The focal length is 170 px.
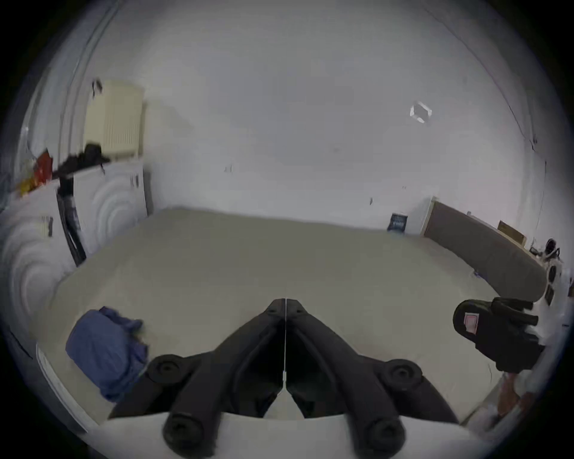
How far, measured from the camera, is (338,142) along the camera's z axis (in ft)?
3.06

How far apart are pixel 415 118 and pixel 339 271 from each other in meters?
1.26

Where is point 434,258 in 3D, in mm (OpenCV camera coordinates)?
(914, 173, 788)

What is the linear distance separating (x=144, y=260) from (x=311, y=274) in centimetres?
55.4

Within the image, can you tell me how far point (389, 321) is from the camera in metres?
0.37

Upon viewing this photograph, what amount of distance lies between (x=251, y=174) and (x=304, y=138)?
1.290 feet

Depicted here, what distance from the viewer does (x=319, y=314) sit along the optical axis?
0.38 meters

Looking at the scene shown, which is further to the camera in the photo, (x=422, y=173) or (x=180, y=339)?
(x=422, y=173)

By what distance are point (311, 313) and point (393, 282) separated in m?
0.37

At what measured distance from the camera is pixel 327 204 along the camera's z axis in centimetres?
110.2

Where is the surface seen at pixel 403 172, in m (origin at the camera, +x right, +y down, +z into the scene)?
(0.853, -0.426, 1.009)

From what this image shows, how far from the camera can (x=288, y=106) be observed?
0.83 meters

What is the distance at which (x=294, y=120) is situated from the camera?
0.88 meters

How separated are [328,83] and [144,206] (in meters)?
1.44

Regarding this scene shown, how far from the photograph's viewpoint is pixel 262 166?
989 mm

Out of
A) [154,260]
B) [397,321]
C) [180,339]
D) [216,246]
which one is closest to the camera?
[180,339]

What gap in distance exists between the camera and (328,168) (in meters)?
1.00

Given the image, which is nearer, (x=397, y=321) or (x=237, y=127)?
(x=397, y=321)

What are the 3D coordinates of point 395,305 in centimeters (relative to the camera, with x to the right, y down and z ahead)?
(33.8, 23.5, 42.8)

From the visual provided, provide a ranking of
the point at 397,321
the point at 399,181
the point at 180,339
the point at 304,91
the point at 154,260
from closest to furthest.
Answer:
the point at 180,339 < the point at 397,321 < the point at 154,260 < the point at 304,91 < the point at 399,181

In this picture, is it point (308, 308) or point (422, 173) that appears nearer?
point (308, 308)

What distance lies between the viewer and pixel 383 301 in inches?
17.40

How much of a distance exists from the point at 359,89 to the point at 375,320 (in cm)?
123.2
